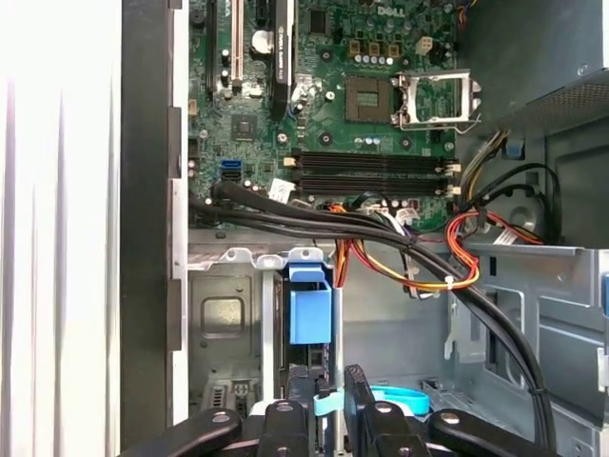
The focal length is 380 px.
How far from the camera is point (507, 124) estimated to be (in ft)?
1.07

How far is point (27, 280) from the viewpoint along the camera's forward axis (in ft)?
1.01

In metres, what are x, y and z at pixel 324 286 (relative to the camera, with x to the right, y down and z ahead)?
(0.010, 0.028, 0.196)

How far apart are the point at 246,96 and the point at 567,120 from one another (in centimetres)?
27.3

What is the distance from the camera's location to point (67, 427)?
1.029 feet

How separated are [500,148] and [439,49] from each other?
10.9 cm

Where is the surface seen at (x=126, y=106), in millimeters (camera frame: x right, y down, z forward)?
(-75, -53, 158)

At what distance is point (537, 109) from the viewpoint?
0.945ft

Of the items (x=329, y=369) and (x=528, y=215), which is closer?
(x=329, y=369)

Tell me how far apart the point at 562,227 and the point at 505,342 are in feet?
0.59

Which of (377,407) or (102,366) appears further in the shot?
(102,366)

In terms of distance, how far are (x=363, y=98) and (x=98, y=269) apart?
0.28 m

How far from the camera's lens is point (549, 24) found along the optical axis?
25.5cm

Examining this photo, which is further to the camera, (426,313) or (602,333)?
(426,313)

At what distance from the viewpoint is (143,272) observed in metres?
0.16

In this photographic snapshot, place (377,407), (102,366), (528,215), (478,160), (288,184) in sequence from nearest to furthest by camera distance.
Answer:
(377,407) → (288,184) → (102,366) → (478,160) → (528,215)

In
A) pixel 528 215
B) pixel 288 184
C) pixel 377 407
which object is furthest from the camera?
pixel 528 215

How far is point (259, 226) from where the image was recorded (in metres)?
0.26

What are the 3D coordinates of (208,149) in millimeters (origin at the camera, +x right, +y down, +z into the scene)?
(-81, -70, 317)

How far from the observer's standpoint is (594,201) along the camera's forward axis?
329 millimetres

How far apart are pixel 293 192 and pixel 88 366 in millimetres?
228

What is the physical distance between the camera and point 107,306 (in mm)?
319

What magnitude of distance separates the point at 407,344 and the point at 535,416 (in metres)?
0.14
